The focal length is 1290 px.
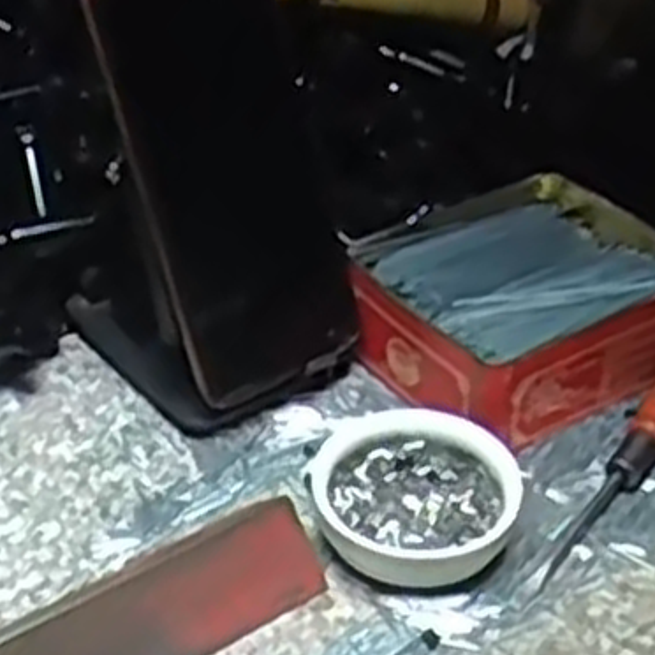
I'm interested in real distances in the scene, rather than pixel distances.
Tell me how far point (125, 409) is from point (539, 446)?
0.549ft

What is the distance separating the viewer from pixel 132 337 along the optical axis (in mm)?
549

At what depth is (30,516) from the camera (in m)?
0.476

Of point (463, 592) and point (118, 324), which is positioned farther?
point (118, 324)

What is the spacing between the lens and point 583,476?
49.6cm

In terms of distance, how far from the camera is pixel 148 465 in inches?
19.68

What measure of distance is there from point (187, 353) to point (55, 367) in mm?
85

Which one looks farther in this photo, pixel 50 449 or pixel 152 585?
pixel 50 449

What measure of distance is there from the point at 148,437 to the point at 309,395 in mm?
69

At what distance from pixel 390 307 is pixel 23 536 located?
16.7cm

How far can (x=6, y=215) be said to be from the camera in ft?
1.848

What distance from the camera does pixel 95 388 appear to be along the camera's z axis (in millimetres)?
540

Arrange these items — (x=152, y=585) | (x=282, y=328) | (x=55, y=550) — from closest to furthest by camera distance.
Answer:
1. (x=152, y=585)
2. (x=55, y=550)
3. (x=282, y=328)

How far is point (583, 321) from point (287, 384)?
0.122 m

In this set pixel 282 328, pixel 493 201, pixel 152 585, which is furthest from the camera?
pixel 493 201

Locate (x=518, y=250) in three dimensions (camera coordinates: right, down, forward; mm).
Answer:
(81, -32, 552)

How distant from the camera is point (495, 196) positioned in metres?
0.587

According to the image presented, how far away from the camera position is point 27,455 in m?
0.504

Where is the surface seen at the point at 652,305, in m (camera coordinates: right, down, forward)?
(0.131, -0.009, 0.527)

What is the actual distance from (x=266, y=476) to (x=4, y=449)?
0.106 meters

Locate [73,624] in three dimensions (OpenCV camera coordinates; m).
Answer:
(-0.081, 0.094, 0.406)

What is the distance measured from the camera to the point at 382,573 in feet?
1.496

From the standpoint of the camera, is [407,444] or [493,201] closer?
[407,444]
